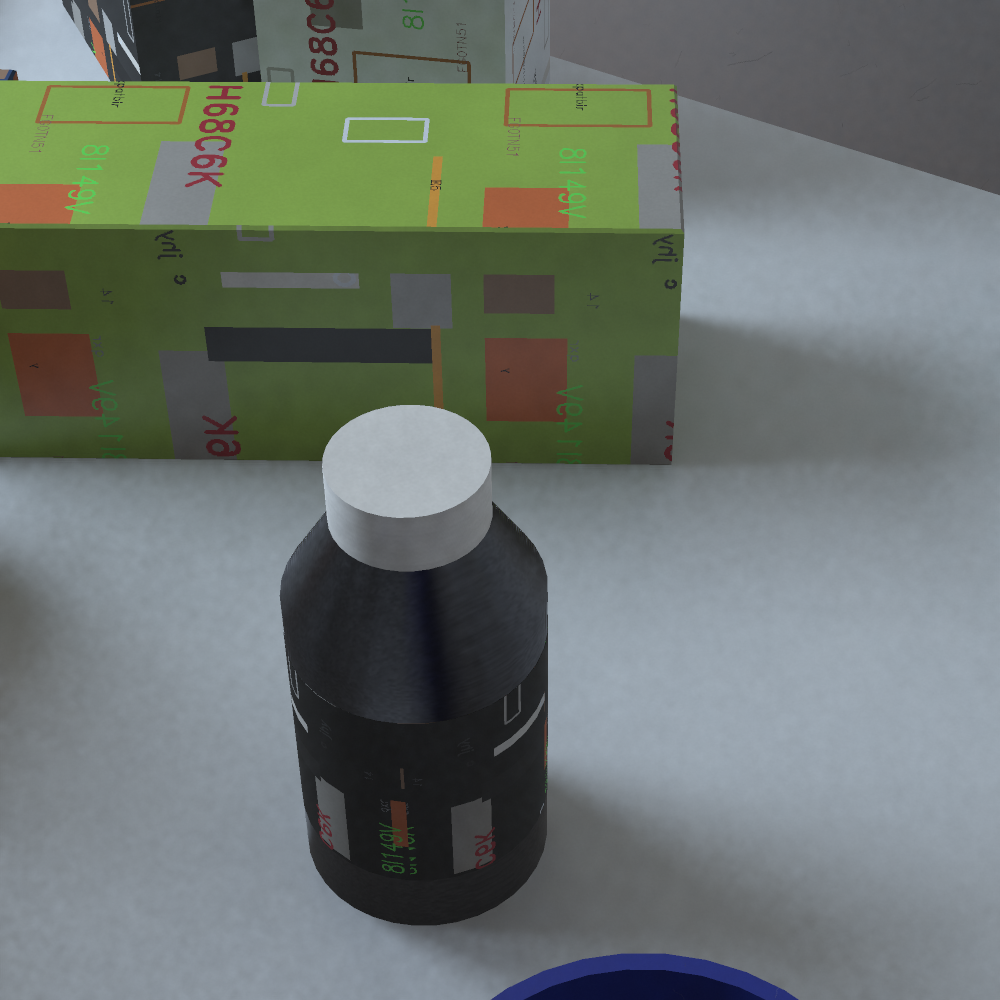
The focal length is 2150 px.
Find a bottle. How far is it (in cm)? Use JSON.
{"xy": [418, 674], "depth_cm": 38.4}
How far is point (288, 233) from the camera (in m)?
0.488
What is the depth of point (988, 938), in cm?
43.0
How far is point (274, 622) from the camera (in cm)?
49.6
